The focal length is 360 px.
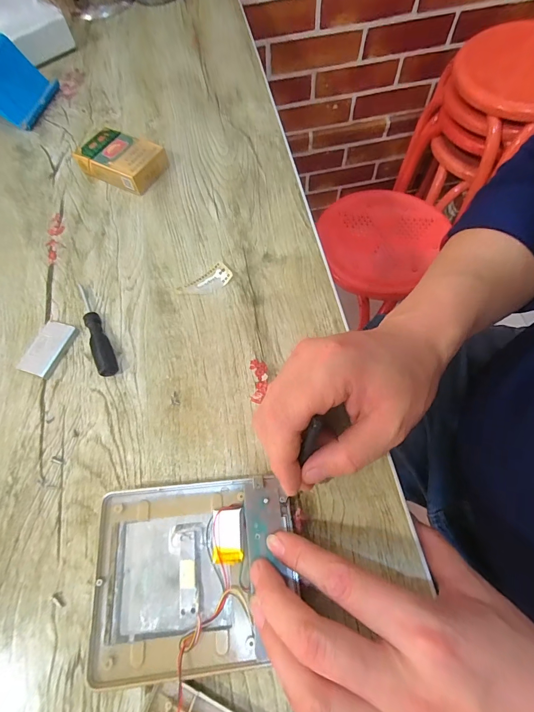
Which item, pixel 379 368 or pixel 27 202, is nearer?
pixel 379 368

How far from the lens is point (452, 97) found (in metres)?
0.766

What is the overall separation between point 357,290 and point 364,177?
64.4cm

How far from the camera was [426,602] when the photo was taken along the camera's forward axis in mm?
183

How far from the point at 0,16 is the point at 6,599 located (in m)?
0.694

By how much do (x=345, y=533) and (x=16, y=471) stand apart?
0.245 meters

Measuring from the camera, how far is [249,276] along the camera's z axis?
1.105ft

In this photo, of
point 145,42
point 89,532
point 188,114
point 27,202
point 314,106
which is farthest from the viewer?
point 314,106

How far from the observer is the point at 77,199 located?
1.296ft

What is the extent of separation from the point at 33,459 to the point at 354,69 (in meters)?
1.039

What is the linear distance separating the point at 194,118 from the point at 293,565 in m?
0.487

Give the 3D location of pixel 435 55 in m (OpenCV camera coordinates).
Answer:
(0.411, -0.737, 0.878)

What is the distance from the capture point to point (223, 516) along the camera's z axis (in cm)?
23.8

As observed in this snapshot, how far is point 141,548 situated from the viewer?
0.241 meters

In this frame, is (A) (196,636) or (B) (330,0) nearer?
(A) (196,636)

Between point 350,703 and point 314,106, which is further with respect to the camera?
point 314,106

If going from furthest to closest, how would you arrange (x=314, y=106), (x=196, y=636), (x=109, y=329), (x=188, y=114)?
(x=314, y=106) > (x=188, y=114) > (x=109, y=329) > (x=196, y=636)

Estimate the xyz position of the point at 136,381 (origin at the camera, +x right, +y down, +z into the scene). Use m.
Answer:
(-0.108, 0.021, 0.299)

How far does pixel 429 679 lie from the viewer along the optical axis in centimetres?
16.3

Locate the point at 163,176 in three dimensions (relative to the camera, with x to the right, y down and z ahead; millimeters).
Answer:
(-116, -202, 404)

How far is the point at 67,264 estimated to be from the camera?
1.167ft

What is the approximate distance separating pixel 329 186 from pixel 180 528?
114.8 centimetres

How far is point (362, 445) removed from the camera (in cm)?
20.7
